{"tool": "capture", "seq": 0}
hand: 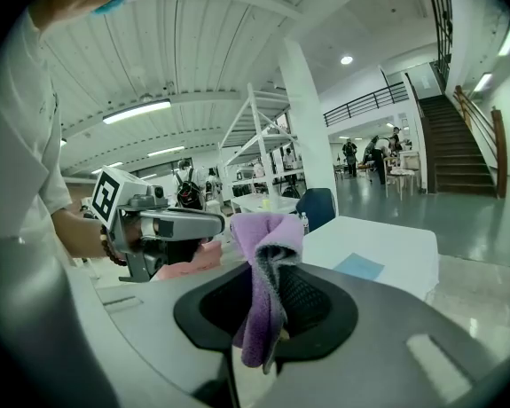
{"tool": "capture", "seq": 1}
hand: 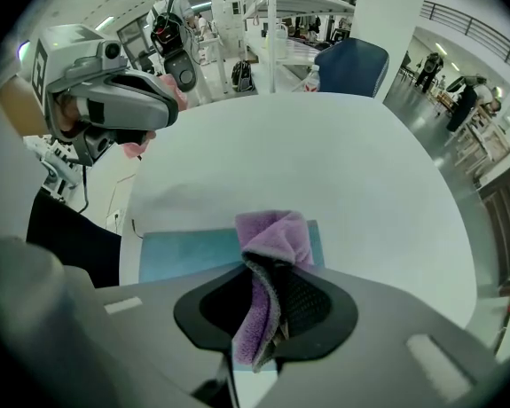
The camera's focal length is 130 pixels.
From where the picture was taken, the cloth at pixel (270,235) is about 102 millimeters away.
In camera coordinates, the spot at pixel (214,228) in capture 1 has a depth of 150 millimeters.
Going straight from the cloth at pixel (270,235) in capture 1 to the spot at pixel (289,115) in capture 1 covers 231 millimeters.
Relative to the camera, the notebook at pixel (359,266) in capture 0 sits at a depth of 395 millimeters.
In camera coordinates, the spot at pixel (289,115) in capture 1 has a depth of 218 millimeters.
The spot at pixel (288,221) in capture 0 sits 115 millimeters from the camera.
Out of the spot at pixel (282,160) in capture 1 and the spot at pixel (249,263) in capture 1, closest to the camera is the spot at pixel (249,263) in capture 1.
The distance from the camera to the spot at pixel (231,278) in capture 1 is 78 millimeters.
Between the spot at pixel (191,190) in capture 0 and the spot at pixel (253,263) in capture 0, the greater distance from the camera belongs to the spot at pixel (191,190) in capture 0.
